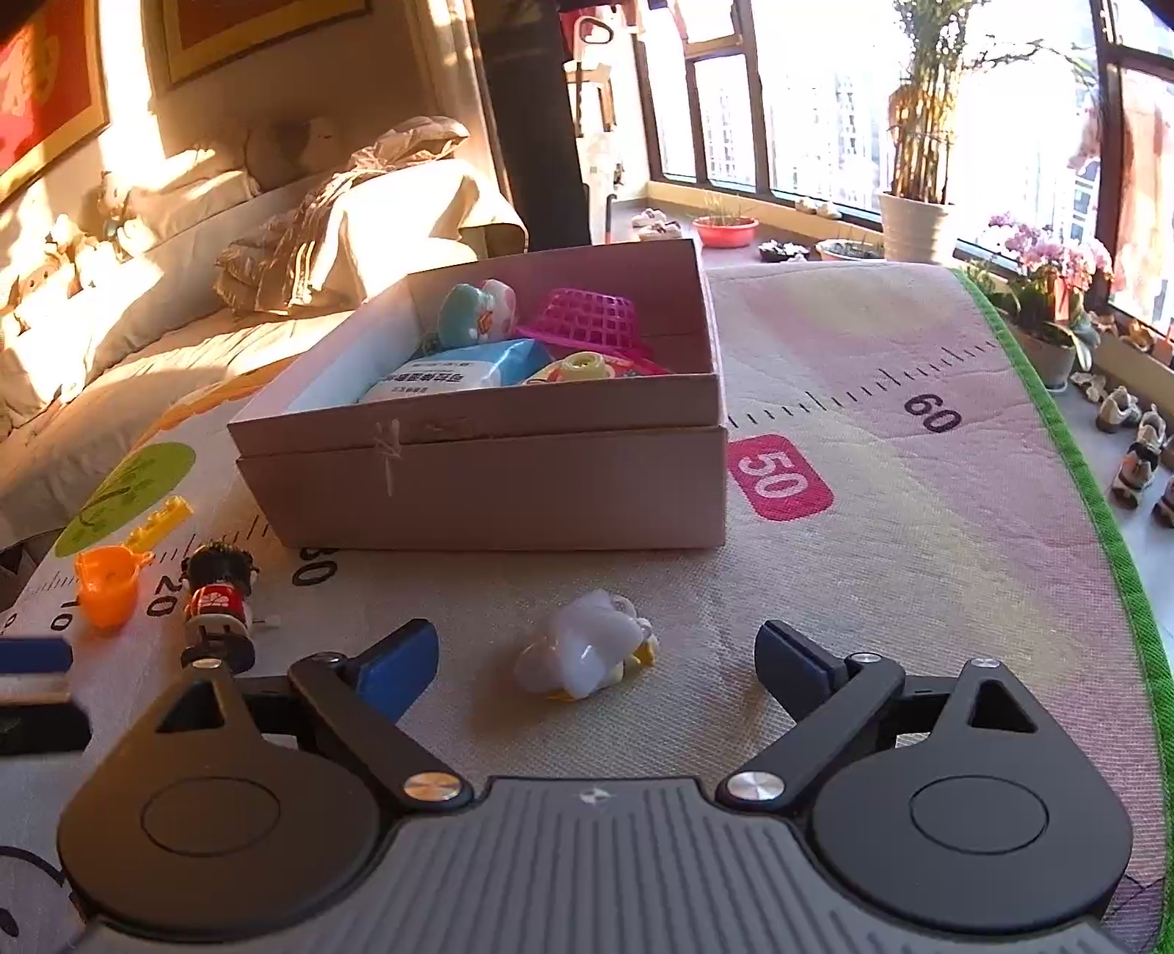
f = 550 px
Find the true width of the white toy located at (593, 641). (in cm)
About 2.6 cm.
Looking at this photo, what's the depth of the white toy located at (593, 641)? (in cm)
Estimated at 15.0 cm.
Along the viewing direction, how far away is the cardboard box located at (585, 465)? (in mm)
Its depth is about 177 mm.
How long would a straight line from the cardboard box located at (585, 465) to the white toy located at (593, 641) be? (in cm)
5.7 cm
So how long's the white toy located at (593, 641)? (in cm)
Roughly 4.1 cm at its longest.
